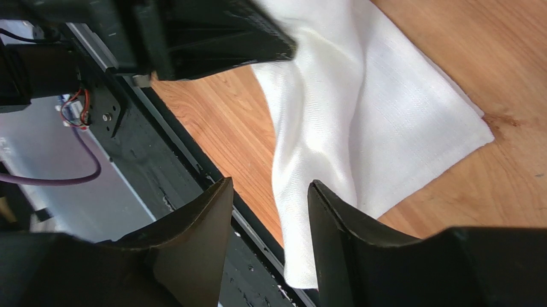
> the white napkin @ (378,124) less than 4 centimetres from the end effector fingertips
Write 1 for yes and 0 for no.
0
